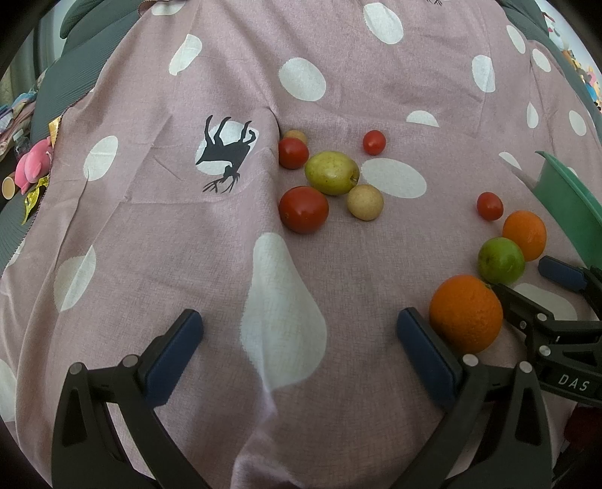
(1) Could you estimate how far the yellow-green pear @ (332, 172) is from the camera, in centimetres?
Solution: 15.7
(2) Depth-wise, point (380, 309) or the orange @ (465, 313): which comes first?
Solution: orange @ (465, 313)
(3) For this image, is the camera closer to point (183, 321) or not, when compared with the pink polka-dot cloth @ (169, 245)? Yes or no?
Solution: yes
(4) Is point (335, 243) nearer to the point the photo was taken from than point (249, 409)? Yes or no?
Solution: no
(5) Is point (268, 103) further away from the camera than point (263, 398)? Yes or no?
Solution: yes
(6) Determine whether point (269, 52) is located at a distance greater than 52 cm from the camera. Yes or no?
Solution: no
